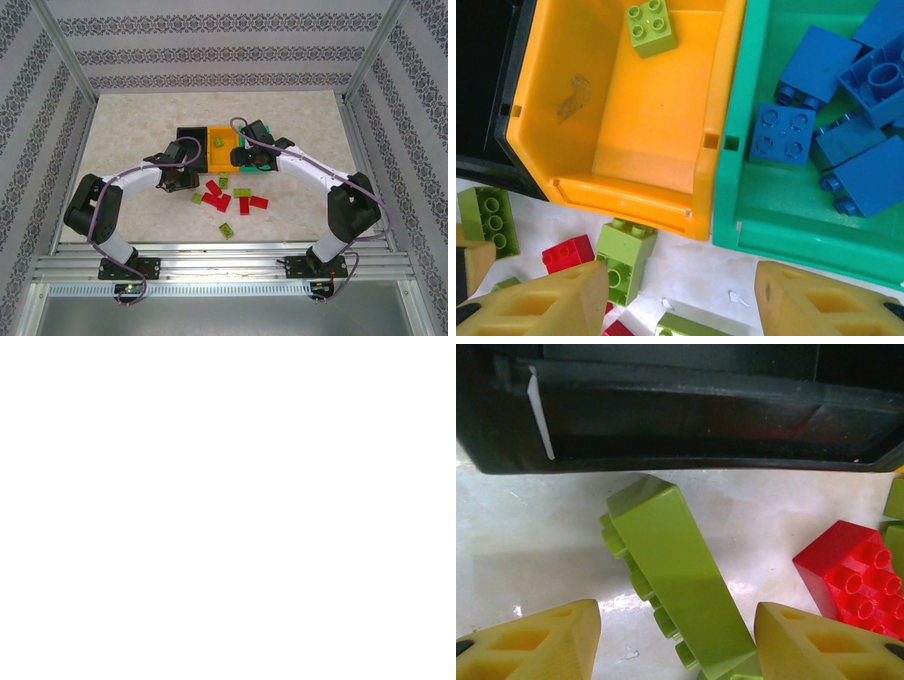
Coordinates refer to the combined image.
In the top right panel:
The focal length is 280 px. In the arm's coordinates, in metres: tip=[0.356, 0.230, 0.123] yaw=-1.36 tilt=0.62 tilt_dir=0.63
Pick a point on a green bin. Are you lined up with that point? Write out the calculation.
Green bin: pixel (750, 210)
Where the gripper would land, going straight down: (715, 243)
Offset right in the picture ≈ 0.020 m
Offset up in the picture ≈ 0.018 m
Picture right, in the arm's axes = (cos(yaw), sin(yaw)) = (cos(-1.36), sin(-1.36)) = (0.209, -0.978)
Picture up, in the arm's axes = (-sin(yaw), cos(yaw)) = (0.978, 0.209)
Move = offset right × picture right + offset up × picture up = 0.020 × (0.209, -0.978) + 0.018 × (0.978, 0.209) = (0.022, -0.016) m
Target = tip + move = (0.356, 0.230) + (0.022, -0.016) = (0.378, 0.214) m
Length of the move = √(0.022² + (-0.016)²) = 0.027 m
Lined up (within 0.02 m)? 0.027 ≥ 0.02, so no
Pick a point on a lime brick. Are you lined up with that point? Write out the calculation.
Lime brick: pixel (624, 259)
Where the gripper would land, going straight down: (715, 243)
Offset right in the picture ≈ -0.064 m
Offset up in the picture ≈ -0.015 m
Picture right, in the arm's axes = (cos(yaw), sin(yaw)) = (cos(-1.36), sin(-1.36)) = (0.209, -0.978)
Picture up, in the arm's axes = (-sin(yaw), cos(yaw)) = (0.978, 0.209)
Move = offset right × picture right + offset up × picture up = -0.064 × (0.209, -0.978) + (-0.015) × (0.978, 0.209) = (-0.028, 0.059) m
Target = tip + move = (0.356, 0.230) + (-0.028, 0.059) = (0.328, 0.289) m
Length of the move = √((-0.028)² + 0.059²) = 0.065 m
Lined up (within 0.02 m)? 0.065 ≥ 0.02, so no
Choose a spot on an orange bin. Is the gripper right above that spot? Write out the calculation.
Orange bin: pixel (624, 119)
Where the gripper would land, going straight down: (715, 243)
Offset right in the picture ≈ -0.077 m
Offset up in the picture ≈ 0.091 m
Picture right, in the arm's axes = (cos(yaw), sin(yaw)) = (cos(-1.36), sin(-1.36)) = (0.209, -0.978)
Picture up, in the arm's axes = (-sin(yaw), cos(yaw)) = (0.978, 0.209)
Move = offset right × picture right + offset up × picture up = -0.077 × (0.209, -0.978) + 0.091 × (0.978, 0.209) = (0.073, 0.094) m
Target = tip + move = (0.356, 0.230) + (0.073, 0.094) = (0.429, 0.324) m
Length of the move = √(0.073² + 0.094²) = 0.119 m
Lined up (within 0.02 m)? 0.119 ≥ 0.02, so no
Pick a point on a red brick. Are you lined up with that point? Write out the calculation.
Red brick: pixel (568, 254)
Where the gripper would land, going straight down: (715, 243)
Offset right in the picture ≈ -0.115 m
Offset up in the picture ≈ -0.015 m
Picture right, in the arm's axes = (cos(yaw), sin(yaw)) = (cos(-1.36), sin(-1.36)) = (0.209, -0.978)
Picture up, in the arm's axes = (-sin(yaw), cos(yaw)) = (0.978, 0.209)
Move = offset right × picture right + offset up × picture up = -0.115 × (0.209, -0.978) + (-0.015) × (0.978, 0.209) = (-0.039, 0.109) m
Target = tip + move = (0.356, 0.230) + (-0.039, 0.109) = (0.317, 0.339) m
Length of the move = √((-0.039)² + 0.109²) = 0.116 m
Lined up (within 0.02 m)? 0.116 ≥ 0.02, so no
